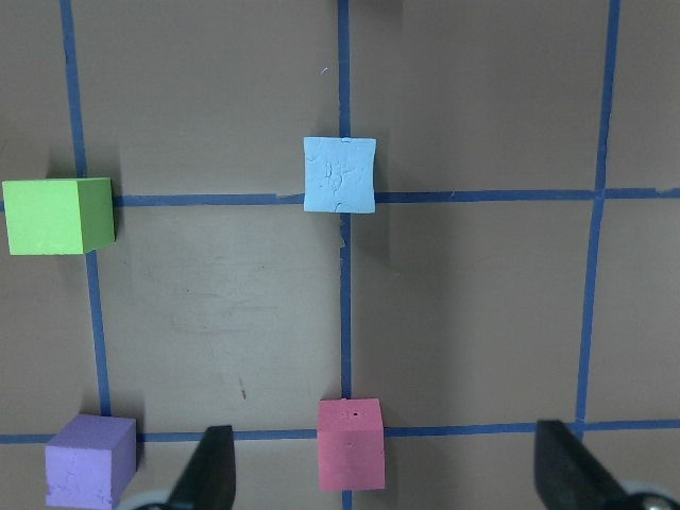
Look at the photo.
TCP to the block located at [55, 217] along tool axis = 23.9 cm
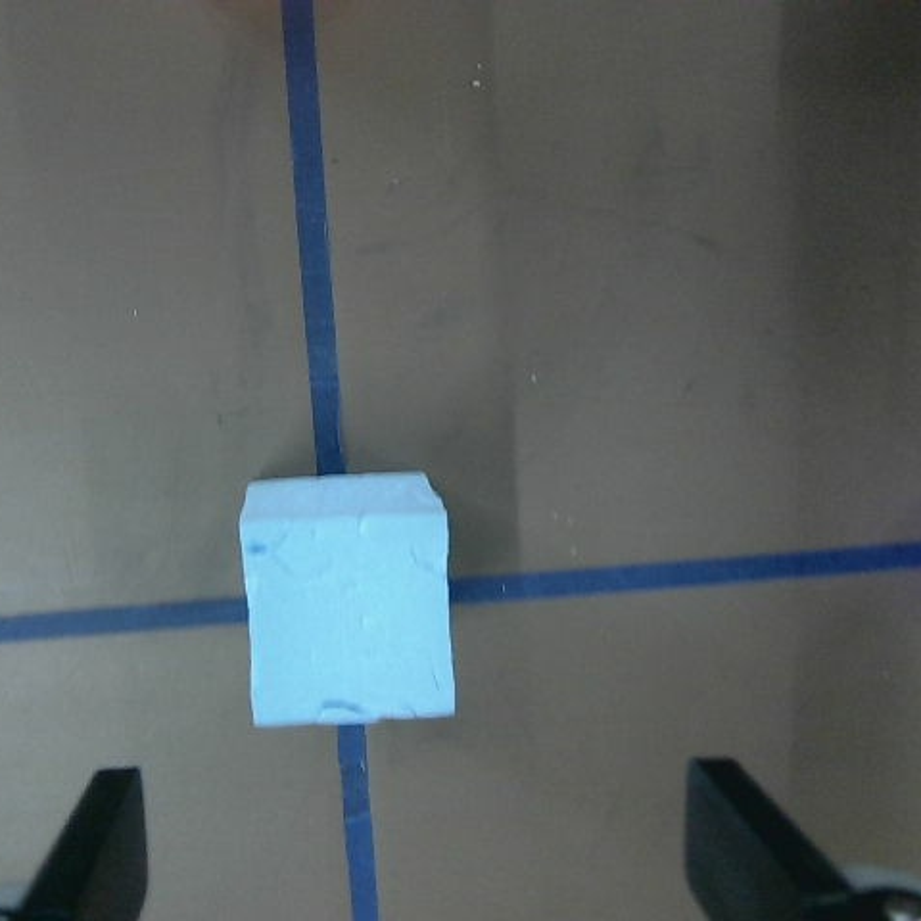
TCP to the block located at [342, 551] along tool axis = 9.4 cm
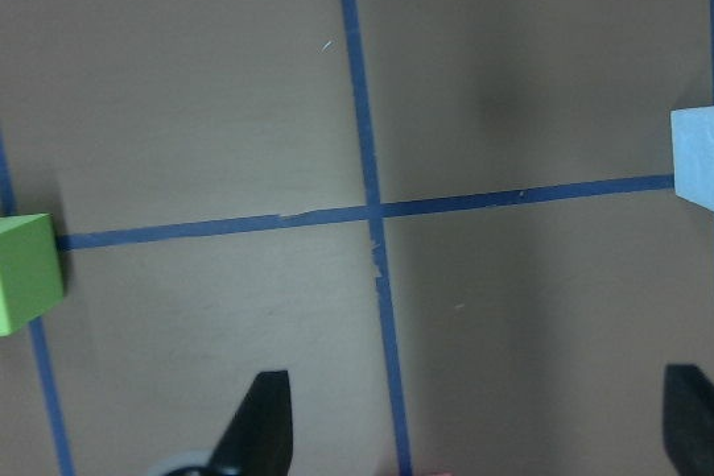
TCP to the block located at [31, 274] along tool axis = 21.0 cm
